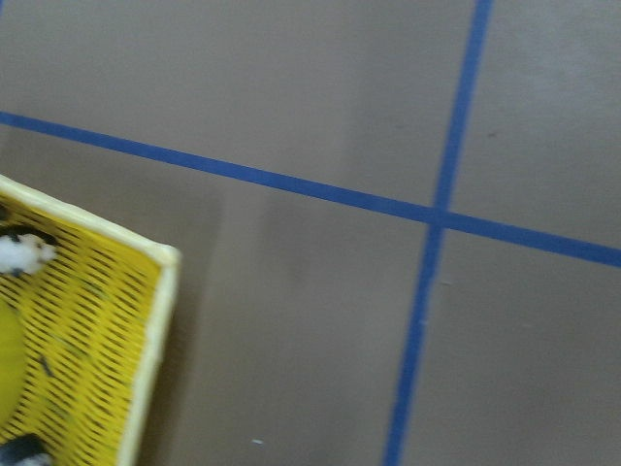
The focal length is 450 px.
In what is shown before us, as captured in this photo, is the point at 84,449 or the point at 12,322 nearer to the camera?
the point at 84,449

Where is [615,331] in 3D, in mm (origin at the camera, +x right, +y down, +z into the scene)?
(167, 55, 244)

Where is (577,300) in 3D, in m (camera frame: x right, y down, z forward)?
(0.150, 0.039, 0.251)

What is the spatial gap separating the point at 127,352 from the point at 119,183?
12.7 cm

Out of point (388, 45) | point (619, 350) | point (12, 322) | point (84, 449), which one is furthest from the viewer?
point (12, 322)

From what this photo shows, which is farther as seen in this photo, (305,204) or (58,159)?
(58,159)

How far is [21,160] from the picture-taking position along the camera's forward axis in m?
0.374

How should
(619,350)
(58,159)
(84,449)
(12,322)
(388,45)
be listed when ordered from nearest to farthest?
(619,350) < (388,45) < (84,449) < (12,322) < (58,159)

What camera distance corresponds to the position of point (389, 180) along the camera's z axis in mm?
285

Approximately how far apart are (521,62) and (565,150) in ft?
0.195

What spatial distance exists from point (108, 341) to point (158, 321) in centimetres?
7.5

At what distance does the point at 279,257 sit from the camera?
0.300m

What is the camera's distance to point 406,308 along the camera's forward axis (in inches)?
10.74

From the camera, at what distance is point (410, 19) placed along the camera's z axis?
28.8cm

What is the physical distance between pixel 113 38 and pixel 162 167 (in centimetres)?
11.8

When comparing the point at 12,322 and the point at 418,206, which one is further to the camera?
the point at 12,322

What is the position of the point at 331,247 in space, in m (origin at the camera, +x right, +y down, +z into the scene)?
(0.013, 0.010, 0.291)

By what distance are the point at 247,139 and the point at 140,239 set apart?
0.102 m

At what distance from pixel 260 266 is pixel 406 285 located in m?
0.097

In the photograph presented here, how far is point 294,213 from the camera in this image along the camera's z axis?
30.0 centimetres

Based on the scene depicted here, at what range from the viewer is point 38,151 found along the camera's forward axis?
370 mm

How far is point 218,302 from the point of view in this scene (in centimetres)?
30.9

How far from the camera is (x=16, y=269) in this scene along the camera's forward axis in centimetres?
32.0
